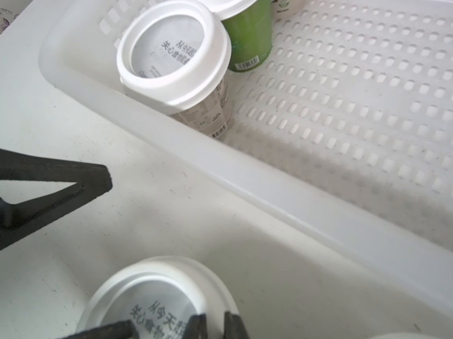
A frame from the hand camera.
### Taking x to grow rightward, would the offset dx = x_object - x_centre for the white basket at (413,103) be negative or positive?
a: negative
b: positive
b

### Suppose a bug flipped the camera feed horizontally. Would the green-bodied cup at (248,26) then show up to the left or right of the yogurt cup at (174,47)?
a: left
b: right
a

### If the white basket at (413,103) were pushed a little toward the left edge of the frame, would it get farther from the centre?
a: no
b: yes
a

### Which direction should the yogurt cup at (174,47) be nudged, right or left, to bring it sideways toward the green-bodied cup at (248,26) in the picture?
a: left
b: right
b

